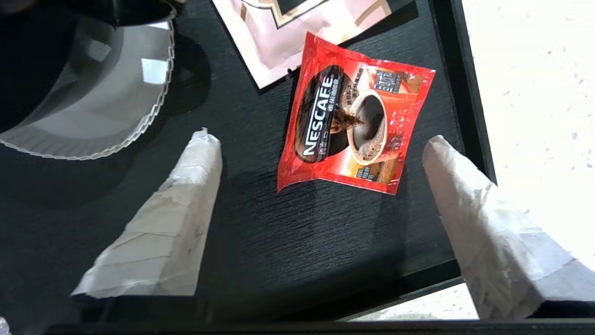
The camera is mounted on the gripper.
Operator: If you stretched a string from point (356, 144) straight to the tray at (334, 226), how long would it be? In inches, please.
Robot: 1.7 in
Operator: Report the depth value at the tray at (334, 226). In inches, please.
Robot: 5.9 in
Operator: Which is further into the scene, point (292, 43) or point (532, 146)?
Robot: Point (532, 146)
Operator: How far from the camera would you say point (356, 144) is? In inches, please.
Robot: 5.6 in
